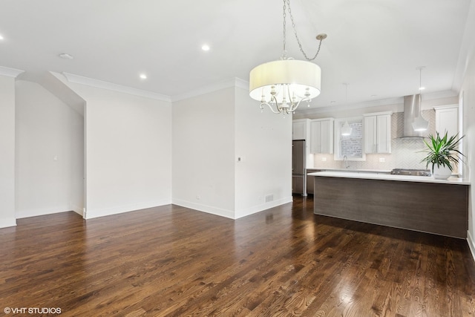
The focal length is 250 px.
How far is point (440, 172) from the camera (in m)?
3.992
